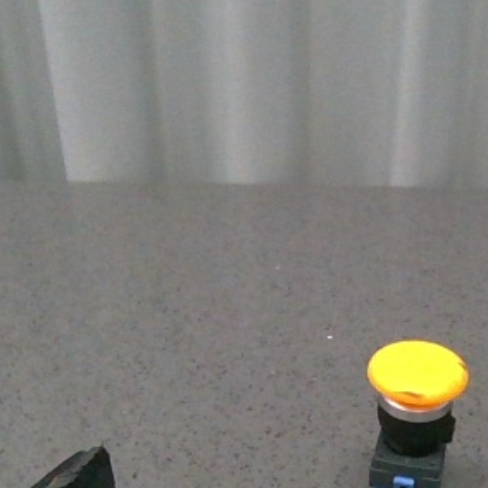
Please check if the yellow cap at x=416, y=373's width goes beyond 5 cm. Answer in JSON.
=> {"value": false}
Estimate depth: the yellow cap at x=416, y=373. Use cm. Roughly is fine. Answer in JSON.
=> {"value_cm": 26}
